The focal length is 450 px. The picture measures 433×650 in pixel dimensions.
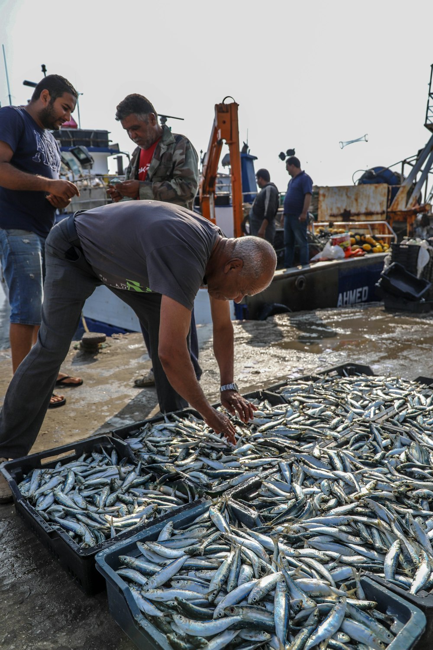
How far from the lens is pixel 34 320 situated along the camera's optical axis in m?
3.77

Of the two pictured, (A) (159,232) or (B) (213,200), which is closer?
(A) (159,232)

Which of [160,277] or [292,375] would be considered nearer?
[160,277]

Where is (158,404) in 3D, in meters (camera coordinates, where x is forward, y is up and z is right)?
(4.73, -0.83, -0.61)

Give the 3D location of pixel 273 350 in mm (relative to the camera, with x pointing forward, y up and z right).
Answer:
(6836, -382, 865)

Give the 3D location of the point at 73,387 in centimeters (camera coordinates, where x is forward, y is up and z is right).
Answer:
(520, -71, -164)

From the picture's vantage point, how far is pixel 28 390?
10.3 feet

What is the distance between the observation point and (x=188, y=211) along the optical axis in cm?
283

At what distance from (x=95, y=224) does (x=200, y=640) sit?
2.39m

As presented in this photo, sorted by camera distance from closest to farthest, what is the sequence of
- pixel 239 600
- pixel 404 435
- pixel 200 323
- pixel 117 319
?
pixel 239 600, pixel 404 435, pixel 200 323, pixel 117 319

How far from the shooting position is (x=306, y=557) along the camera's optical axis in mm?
1977

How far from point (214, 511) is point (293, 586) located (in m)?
0.58

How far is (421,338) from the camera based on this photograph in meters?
7.35

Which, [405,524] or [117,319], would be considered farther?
[117,319]

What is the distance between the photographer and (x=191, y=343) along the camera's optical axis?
4.40m

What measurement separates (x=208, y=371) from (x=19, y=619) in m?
3.97

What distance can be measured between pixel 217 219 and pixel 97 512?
1448cm

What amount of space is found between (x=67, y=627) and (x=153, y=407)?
8.91 ft

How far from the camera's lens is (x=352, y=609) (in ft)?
5.53

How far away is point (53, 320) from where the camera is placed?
3.17 meters

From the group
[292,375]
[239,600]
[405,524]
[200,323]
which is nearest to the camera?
[239,600]

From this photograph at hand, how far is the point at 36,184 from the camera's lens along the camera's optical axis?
3682 millimetres

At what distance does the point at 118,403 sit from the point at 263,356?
2.48 m
